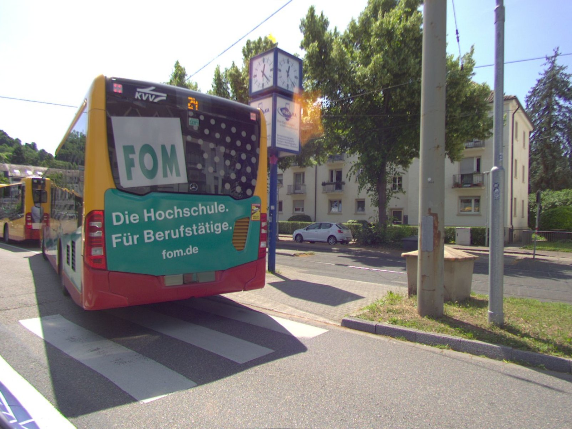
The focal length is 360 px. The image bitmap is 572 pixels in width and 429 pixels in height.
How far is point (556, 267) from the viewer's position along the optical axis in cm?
1354

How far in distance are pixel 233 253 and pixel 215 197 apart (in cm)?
80

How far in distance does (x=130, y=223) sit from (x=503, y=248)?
4533 millimetres

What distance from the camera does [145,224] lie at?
13.9 ft

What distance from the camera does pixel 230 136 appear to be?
194 inches

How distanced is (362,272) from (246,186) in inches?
261

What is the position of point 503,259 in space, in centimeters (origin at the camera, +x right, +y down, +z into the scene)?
(267, 54, 444)

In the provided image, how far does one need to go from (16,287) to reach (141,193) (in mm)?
4849

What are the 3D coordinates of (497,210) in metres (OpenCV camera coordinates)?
(2.60, -0.05, 4.45)

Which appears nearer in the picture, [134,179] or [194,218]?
[134,179]

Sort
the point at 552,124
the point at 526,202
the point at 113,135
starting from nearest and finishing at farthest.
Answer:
the point at 113,135 → the point at 526,202 → the point at 552,124

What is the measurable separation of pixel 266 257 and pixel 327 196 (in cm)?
3061

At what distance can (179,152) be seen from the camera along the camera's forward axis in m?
4.53

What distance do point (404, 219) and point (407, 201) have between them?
151 cm

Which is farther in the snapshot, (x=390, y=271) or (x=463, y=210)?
(x=463, y=210)

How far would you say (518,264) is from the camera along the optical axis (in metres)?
13.9

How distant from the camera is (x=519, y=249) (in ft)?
70.9

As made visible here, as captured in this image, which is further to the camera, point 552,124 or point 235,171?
point 552,124

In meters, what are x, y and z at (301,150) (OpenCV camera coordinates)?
(0.39, -1.61, 9.27)

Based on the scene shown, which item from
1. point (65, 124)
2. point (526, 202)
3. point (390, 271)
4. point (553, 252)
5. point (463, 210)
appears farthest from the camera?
point (526, 202)

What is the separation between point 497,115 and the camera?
4.52 metres

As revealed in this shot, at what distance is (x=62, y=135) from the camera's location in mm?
6580

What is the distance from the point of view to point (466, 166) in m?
27.6
